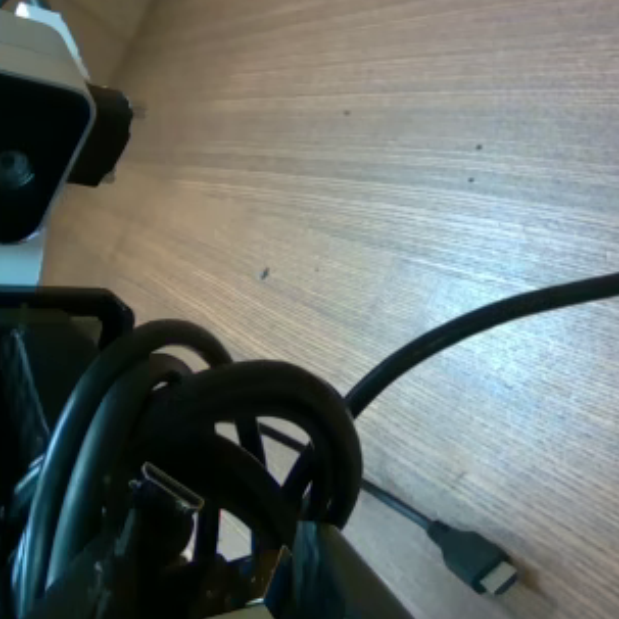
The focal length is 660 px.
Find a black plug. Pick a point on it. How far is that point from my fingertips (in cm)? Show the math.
Where the fingertips would meet: pixel (222, 554), depth ≈ 9.5 cm
Black plug: pixel (479, 564), depth ≈ 29.4 cm
Ahead = object depth - fingertip depth = 29.4 - 9.5 = 19.9 cm
Right of the fingertips ≈ 11.4 cm
Down from the fingertips ≈ 7.8 cm
Total distance = √(ahead² + right² + down²) = √(19.9² + 11.4² + 7.8²) = 24.2 cm
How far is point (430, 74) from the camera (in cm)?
43.4
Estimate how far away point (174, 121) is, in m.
0.703
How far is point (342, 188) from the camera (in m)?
0.461
